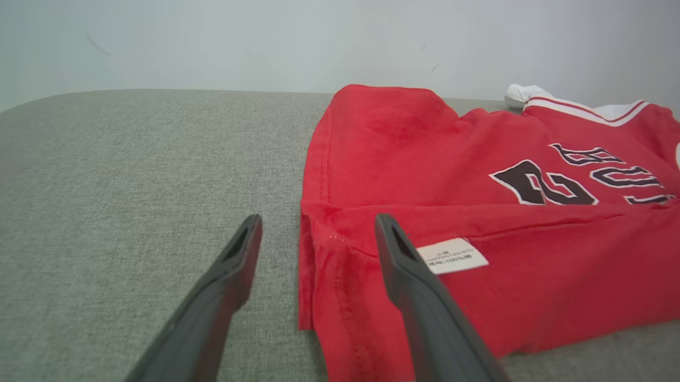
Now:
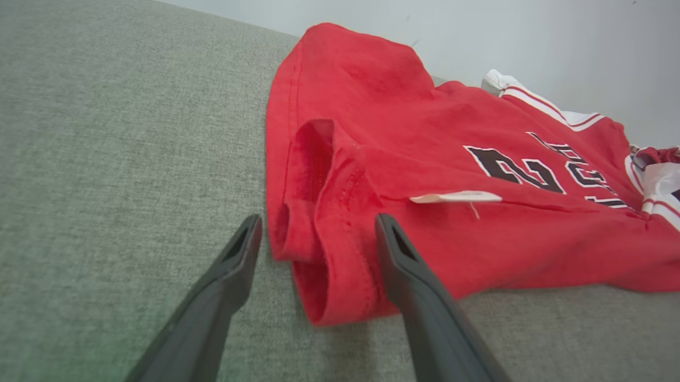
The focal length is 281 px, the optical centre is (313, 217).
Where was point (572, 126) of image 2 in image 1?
[612, 122]
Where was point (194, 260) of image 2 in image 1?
[276, 324]
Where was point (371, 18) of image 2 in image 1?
[389, 55]
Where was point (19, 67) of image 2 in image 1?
[122, 180]
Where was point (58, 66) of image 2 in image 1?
[149, 173]
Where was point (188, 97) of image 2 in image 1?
[248, 181]
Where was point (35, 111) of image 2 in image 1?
[142, 216]
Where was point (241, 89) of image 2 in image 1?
[288, 164]
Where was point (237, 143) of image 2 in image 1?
[293, 216]
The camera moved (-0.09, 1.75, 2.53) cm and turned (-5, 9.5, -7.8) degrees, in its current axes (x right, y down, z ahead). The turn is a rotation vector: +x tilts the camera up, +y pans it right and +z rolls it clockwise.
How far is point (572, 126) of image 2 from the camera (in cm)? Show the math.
In image 1: (612, 122)
Lens distortion: too large to triangulate
Depth ≈ 30.1 cm
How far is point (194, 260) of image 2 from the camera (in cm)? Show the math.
In image 1: (276, 324)
Lens distortion: small
Without the rotation = (276, 324) rotated by (5, -9.5, 7.8) degrees = (216, 291)
Shift in y = 291 - 260 = 31 px
Pixels from centre = 291 - 217 = 74 px
Depth = (focal length · move down - pixels from centre · move ahead) / shift = (281 · 1.75 - 74 · 2.53) / 31 = (491.75 - 187.22) / 31 = 304.53 / 31 = 9.8 cm
